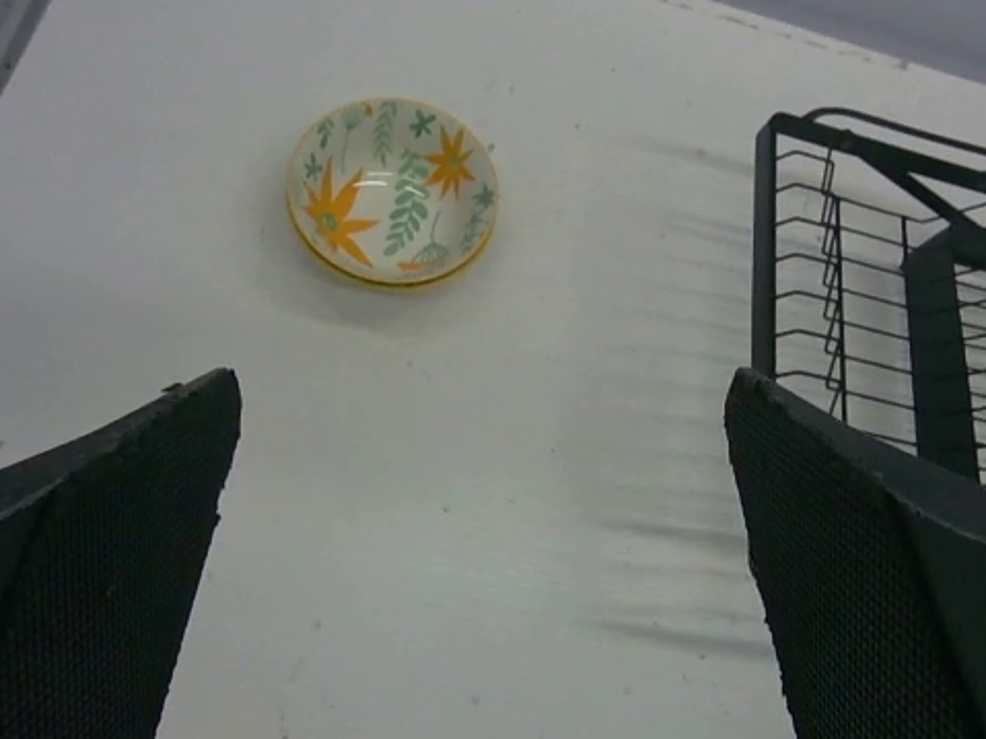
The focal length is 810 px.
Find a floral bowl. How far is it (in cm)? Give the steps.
Pixel: (392, 186)
Endpoints: (287, 193), (497, 193)
Size in the image = 497 - 287 = 210 px
Actual size ≈ 12.0 cm
Depth = focal length × actual size / size in the image = 810 × 12.0 / 210 = 46.3 cm
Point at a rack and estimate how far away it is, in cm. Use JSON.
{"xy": [931, 303], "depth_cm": 54.8}
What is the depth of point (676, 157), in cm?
59.9
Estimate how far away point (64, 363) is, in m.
0.443
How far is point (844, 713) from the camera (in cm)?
9.8
